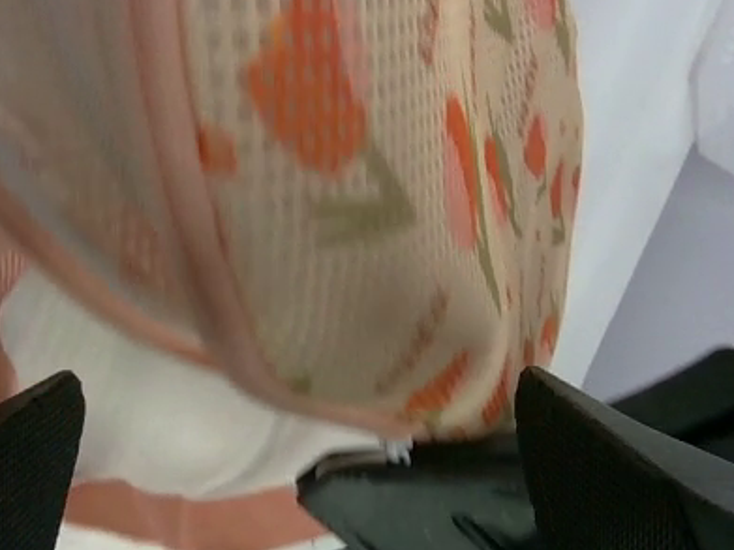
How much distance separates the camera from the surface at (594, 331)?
68cm
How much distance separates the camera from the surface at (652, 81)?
51cm
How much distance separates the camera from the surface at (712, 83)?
59cm
